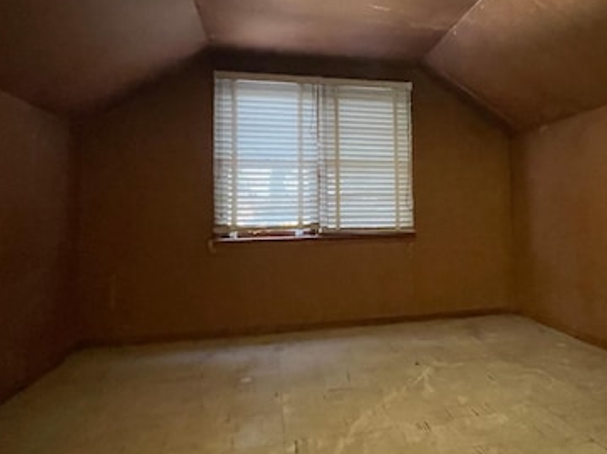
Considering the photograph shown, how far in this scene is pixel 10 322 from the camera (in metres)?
2.80

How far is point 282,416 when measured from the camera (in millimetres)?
2280

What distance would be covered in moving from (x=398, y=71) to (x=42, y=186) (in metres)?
2.81

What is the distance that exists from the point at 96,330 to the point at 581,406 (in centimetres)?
328

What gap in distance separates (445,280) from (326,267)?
3.61 feet

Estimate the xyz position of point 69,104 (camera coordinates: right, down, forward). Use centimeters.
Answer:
(-151, -84, 319)

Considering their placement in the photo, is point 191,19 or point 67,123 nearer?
point 191,19

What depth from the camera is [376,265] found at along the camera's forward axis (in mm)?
3833

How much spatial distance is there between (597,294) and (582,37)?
1.79 metres

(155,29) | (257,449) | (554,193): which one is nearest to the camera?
(257,449)

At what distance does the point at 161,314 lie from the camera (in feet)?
12.1

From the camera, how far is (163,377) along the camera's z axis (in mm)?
2950

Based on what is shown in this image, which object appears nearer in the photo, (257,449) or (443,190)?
(257,449)

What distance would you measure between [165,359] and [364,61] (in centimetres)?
277

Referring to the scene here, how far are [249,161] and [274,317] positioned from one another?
1.29 m

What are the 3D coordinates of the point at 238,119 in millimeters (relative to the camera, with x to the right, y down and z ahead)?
(-492, -899, 3717)

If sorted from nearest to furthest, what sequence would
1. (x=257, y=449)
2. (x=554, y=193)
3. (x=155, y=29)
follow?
(x=257, y=449) < (x=155, y=29) < (x=554, y=193)

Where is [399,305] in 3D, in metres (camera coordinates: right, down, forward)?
(0.88, 0.68, 3.85)

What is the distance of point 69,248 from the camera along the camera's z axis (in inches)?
138

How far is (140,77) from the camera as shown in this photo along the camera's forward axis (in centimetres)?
333

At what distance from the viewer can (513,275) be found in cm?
392

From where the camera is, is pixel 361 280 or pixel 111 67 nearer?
pixel 111 67

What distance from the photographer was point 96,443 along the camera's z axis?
7.10ft
